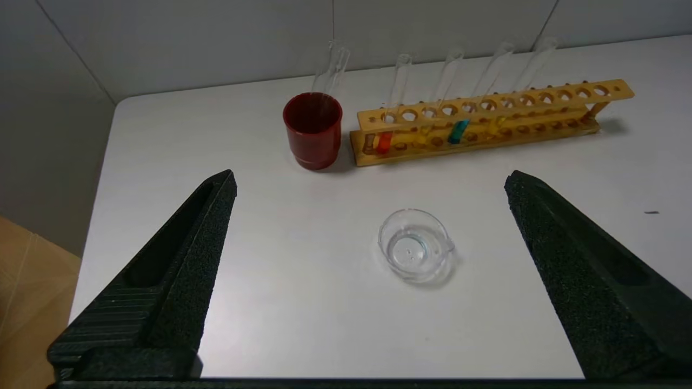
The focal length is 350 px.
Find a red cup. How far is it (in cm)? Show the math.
Pixel: (313, 112)
Edge pixels: (312, 92), (312, 169)
Span in the image = 169 - 92 = 77 px
Real span ≈ 11.2 cm
Depth = focal length × real span / span in the image = 350 × 11.2 / 77 = 50.9 cm
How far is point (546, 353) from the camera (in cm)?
40.4
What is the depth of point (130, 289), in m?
0.073
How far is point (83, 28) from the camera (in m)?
0.510
